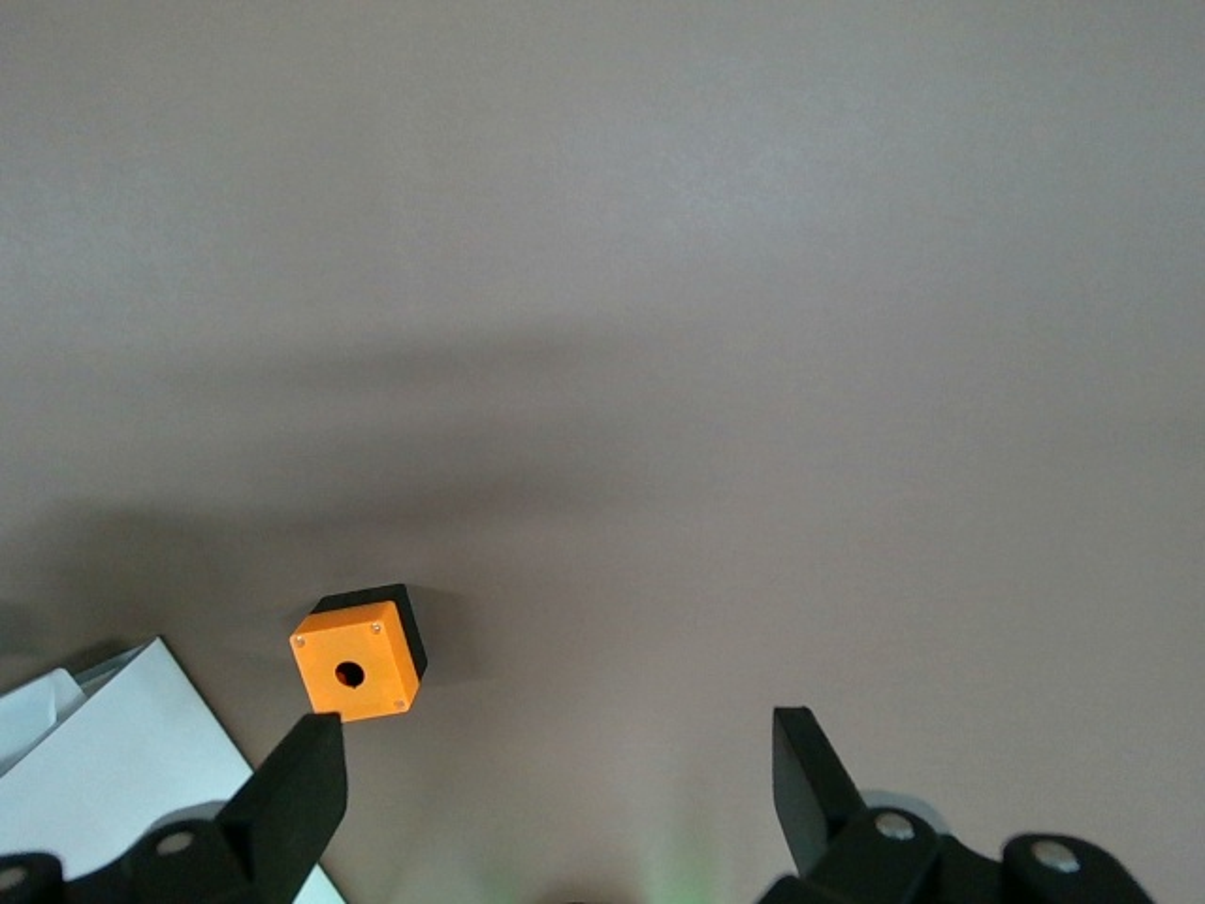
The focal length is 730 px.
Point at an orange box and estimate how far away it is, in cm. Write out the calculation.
Pixel: (358, 648)
Opposite edges: (347, 593), (371, 717)
Size in the image = √((371 - 347)² + (717 - 593)²) = 126 px
Physical size ≈ 9.7 cm
Depth = focal length · physical size / size in the image = 730 · 9.7 / 126 = 56.2 cm
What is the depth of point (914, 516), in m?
0.57
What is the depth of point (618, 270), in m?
0.52
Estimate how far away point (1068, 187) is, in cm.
49.9
